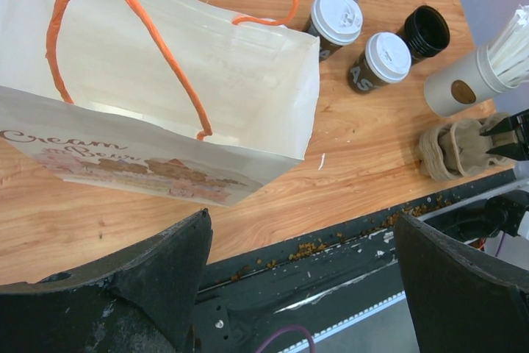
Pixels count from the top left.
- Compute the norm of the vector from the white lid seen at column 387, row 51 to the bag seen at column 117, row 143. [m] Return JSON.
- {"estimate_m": 0.449}
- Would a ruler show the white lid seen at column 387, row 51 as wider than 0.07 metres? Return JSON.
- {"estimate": true}
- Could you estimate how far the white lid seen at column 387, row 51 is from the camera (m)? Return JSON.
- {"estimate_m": 0.535}
